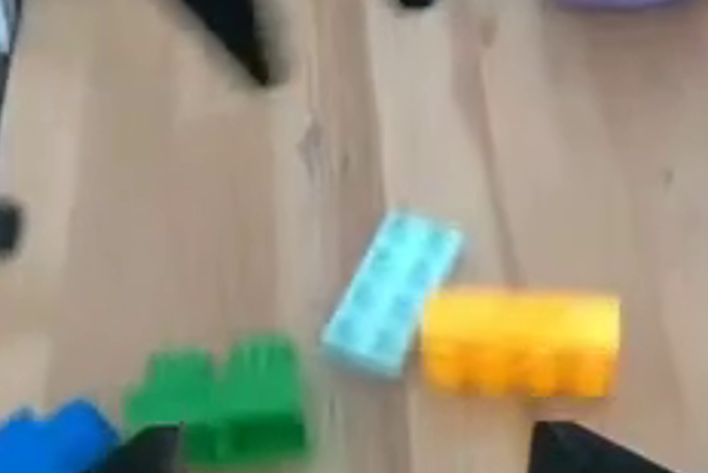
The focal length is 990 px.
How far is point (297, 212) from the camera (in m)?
0.414
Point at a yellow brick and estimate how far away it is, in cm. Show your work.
Pixel: (514, 343)
Opposite edges: (419, 336), (617, 347)
Span in the image = √((617 − 419)² + (347 − 336)²) = 198 px
Physical span ≈ 6.3 cm
Depth = focal length × physical span / span in the image = 990 × 6.3 / 198 = 31.5 cm
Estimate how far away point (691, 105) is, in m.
0.400
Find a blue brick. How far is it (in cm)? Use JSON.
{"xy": [413, 254], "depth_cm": 37.7}
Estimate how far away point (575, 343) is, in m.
0.320
